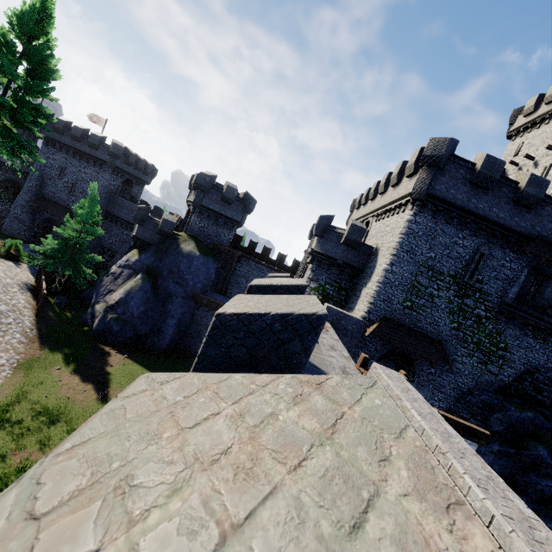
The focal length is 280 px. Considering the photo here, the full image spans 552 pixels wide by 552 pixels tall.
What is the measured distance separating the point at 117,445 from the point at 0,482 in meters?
16.5

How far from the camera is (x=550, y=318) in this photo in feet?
60.8

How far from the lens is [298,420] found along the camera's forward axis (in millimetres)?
1124

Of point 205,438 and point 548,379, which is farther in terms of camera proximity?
point 548,379

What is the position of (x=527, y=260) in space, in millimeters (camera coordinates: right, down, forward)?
(16738, -1062, 18375)

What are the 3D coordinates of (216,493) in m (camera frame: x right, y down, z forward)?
(-0.17, 0.62, 0.78)

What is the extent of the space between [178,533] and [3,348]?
24.5 m

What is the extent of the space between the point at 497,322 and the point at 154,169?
165 ft

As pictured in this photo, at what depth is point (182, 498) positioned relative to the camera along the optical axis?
765 millimetres

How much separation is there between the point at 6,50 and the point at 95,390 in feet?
64.6

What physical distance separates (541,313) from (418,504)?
25.6 meters

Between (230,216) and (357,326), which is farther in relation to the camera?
(230,216)

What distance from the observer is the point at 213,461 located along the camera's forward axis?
90cm

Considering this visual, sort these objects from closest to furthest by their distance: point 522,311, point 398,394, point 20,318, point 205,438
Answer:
point 205,438 → point 398,394 → point 522,311 → point 20,318

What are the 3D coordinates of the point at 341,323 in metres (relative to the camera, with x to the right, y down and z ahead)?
(4.55, 3.24, 19.02)

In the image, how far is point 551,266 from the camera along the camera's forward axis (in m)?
18.7

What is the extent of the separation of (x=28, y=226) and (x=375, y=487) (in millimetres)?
51484

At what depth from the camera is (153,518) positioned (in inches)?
27.8

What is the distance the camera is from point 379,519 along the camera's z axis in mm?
706

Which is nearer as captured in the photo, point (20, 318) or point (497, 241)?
point (497, 241)

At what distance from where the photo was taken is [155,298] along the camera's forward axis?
85.4ft

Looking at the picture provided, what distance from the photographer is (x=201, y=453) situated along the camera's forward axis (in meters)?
0.94

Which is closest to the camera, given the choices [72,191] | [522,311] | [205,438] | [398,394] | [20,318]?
[205,438]
